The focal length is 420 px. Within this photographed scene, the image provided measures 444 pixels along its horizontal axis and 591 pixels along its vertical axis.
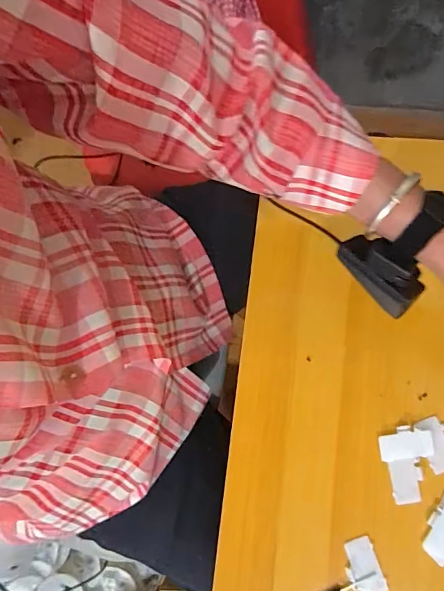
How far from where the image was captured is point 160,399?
36.8 centimetres

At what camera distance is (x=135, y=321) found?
33.5 centimetres

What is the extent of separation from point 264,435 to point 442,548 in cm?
18.6

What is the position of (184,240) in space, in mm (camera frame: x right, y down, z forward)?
(-32, -55, 475)

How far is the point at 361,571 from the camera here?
0.322m

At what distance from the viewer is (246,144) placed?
30.0 cm

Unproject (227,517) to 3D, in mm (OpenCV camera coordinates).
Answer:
(10, 221, 395)

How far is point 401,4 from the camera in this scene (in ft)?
2.514

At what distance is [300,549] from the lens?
13.79 inches

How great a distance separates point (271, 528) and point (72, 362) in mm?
244

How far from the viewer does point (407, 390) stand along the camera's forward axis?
0.358 meters

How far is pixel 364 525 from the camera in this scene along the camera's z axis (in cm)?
33.3

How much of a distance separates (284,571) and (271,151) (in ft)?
1.155

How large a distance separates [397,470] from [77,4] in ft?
1.237

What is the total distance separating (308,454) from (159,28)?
0.334 meters

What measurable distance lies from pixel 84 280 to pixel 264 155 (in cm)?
14.2

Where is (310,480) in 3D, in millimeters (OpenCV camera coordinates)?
(86, 174, 363)

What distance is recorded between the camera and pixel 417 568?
0.311m
